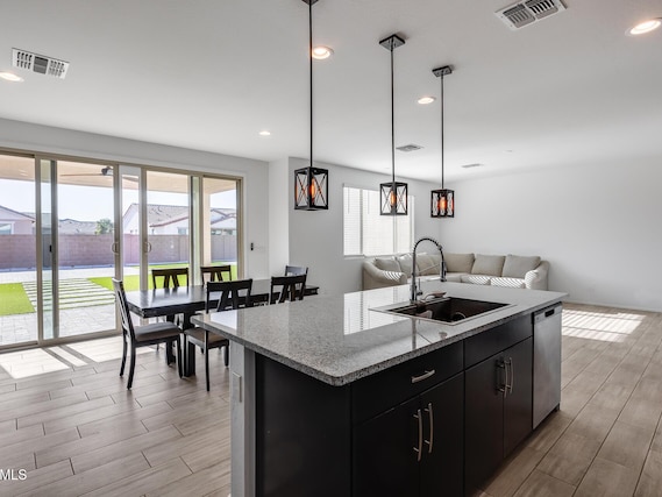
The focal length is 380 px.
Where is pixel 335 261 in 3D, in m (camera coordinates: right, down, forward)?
(0.07, 0.23, 6.79)

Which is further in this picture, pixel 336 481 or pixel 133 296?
pixel 133 296

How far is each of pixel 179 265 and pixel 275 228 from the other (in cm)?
166

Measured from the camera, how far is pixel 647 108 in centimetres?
394

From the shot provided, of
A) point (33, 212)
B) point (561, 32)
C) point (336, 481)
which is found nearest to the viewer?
point (336, 481)

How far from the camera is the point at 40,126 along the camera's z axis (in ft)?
13.8

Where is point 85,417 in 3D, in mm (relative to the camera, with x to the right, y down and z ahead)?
(-1736, 1192, 2615)

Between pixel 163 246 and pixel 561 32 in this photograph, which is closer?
pixel 561 32

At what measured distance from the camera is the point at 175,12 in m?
2.12

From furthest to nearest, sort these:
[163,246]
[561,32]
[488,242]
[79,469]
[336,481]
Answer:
[488,242]
[163,246]
[561,32]
[79,469]
[336,481]

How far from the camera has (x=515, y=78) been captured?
3136mm

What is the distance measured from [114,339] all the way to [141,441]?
2.71 m

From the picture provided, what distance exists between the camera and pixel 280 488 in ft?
4.97

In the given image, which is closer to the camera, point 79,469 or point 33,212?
point 79,469

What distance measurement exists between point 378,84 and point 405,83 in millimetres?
220

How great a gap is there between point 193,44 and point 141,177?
3002 mm

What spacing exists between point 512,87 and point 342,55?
63.9 inches

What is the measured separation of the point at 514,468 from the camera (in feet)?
7.05

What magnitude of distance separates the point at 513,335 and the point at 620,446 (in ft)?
3.47

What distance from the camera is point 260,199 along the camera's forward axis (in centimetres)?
627

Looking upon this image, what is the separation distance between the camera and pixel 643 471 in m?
2.15

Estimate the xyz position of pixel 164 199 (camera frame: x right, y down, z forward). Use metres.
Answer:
(-2.33, -0.68, 5.22)

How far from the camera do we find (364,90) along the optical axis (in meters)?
3.30
